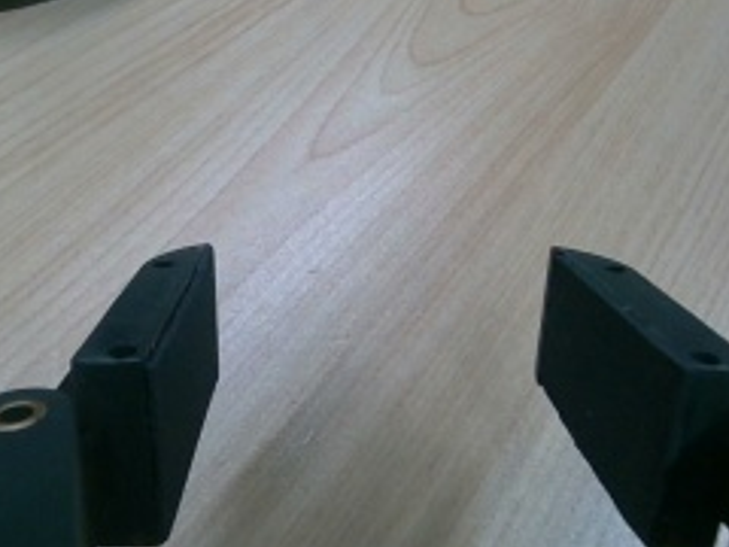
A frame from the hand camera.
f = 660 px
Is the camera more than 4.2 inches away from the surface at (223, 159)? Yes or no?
Yes
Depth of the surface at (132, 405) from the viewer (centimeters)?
Estimated at 6.8 centimeters.
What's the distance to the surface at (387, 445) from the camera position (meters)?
It's roughly 0.123 meters from the lens.
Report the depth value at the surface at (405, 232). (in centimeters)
Close to 15.1 centimeters.
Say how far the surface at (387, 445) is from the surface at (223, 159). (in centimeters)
About 7.9 centimeters.
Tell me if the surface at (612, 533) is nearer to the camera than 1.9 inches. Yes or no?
No
